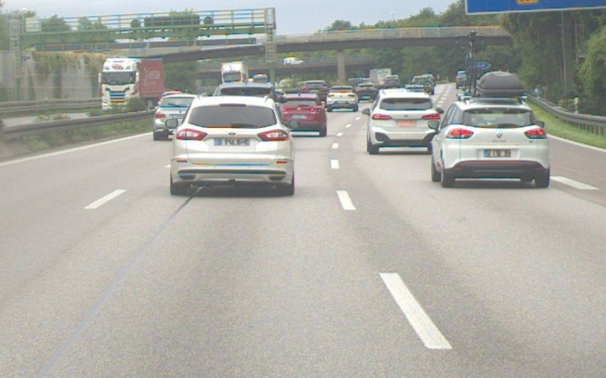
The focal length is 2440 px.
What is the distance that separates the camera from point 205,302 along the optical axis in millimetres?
17586

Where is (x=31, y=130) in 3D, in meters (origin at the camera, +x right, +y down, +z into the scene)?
(-6.38, -1.36, 57.15)

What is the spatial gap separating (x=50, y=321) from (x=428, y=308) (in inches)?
110

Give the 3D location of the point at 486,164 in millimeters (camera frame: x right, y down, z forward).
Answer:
(2809, -373, 37391)

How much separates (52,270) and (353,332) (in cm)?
562

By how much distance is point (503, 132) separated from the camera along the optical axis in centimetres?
3740

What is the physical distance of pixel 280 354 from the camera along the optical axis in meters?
14.2

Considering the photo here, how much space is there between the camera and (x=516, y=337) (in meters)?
15.3

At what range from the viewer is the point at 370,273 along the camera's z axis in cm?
2048

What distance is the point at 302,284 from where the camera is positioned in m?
19.3

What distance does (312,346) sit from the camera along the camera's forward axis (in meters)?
14.7

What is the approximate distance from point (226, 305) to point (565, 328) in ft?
8.70

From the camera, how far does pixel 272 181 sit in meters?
33.9

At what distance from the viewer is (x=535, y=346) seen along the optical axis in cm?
1478

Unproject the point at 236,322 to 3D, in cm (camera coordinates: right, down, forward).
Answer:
(-44, 88, 1607)

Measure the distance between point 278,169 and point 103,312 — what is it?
17.1 metres

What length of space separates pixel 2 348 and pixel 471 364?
2.78m
